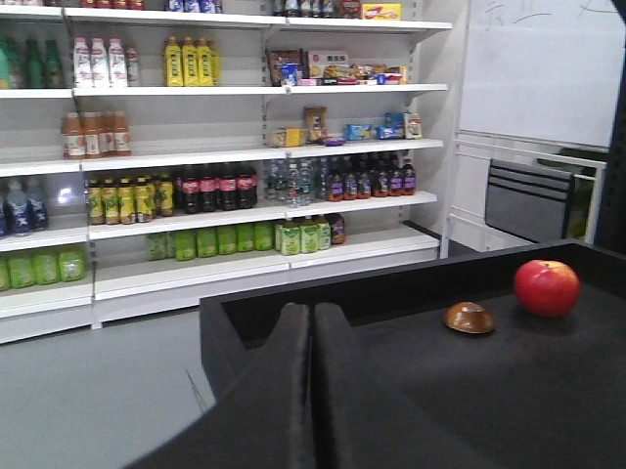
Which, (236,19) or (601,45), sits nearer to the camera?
(601,45)

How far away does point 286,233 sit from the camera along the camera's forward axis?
97.31 inches

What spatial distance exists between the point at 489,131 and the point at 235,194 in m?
1.216

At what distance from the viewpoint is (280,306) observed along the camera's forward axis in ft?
2.293

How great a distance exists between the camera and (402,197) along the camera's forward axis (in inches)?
104.46

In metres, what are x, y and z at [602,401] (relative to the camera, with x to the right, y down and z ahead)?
(0.345, 0.215, 0.574)

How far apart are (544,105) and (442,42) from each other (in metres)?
1.114

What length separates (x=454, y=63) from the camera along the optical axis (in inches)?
106.33

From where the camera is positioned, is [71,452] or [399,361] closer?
[399,361]

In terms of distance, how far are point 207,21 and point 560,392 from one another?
2.042 meters

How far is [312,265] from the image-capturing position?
2.465 meters

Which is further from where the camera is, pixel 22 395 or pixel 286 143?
pixel 286 143

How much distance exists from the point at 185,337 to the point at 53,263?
697mm

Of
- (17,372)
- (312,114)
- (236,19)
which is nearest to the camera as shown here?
(17,372)

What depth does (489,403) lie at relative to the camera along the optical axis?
57.1cm

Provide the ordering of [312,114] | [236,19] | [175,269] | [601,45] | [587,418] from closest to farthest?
[587,418] < [601,45] < [236,19] < [175,269] < [312,114]

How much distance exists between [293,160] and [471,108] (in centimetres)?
87.0

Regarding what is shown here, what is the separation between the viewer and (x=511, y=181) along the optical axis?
198.0 centimetres

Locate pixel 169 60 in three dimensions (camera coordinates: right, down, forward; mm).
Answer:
(-605, -690, 2115)

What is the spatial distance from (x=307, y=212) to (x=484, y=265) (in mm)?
1635

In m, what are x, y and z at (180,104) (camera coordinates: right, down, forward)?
(-0.634, -0.566, 2.395)

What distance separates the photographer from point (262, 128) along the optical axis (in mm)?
2597

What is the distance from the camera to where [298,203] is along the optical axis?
8.205 feet
